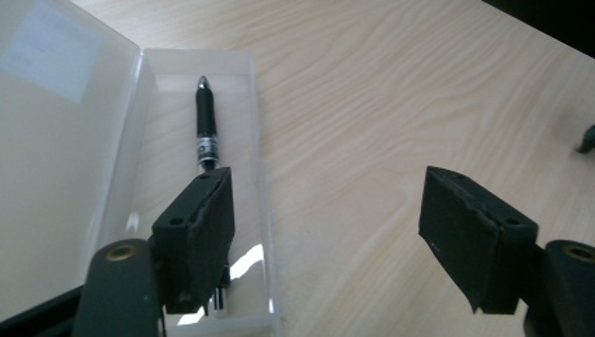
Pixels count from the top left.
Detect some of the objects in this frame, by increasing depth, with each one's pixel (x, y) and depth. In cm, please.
clear plastic box: [97, 128], 15.6 cm
black pen: [208, 157], 17.3 cm

